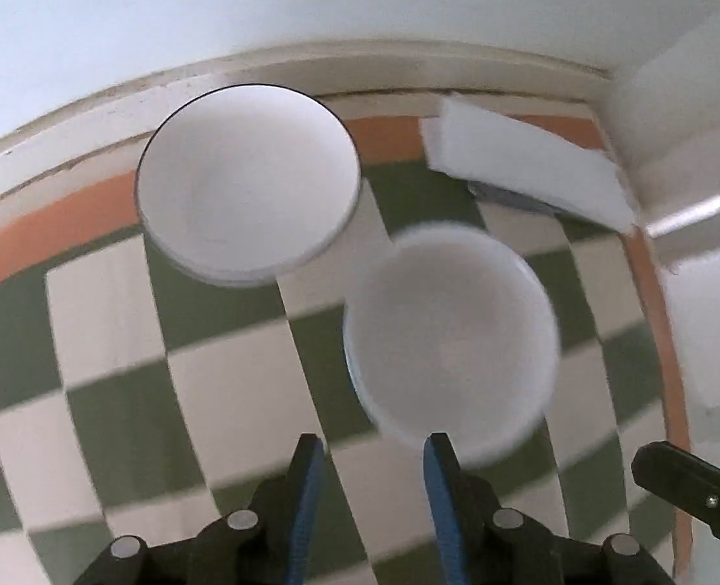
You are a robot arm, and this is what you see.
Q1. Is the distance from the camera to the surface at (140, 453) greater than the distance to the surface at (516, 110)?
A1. No.

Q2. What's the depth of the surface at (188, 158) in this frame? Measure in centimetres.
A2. Its depth is about 19.6 centimetres.

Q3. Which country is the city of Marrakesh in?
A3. Morocco

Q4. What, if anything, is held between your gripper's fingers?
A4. Nothing that can be seen

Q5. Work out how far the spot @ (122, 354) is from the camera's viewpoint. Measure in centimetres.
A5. That's 20.4 centimetres.

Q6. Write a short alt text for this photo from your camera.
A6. Two round white dishes and a folded white item sit on a green and cream checkered surface, with dark gripper fingers in front.

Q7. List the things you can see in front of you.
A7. Two white dishes, a folded white item, a checkered surface, pale walls, gripper fingers

